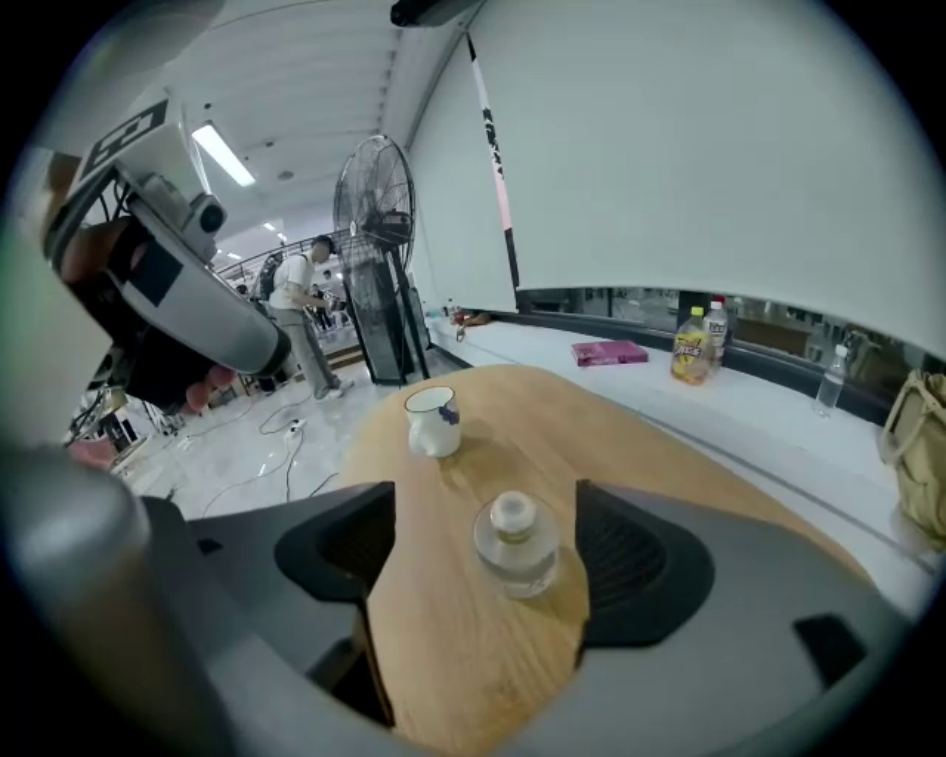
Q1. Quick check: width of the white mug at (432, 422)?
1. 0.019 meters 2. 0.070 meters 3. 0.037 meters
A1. 2

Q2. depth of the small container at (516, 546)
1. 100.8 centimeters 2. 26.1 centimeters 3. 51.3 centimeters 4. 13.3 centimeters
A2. 4

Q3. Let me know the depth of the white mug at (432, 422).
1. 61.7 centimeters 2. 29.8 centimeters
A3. 2

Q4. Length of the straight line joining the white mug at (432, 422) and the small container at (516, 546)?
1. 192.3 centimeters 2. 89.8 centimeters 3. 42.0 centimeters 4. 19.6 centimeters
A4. 4

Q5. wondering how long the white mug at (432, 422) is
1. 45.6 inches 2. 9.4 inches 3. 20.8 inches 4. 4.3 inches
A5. 4

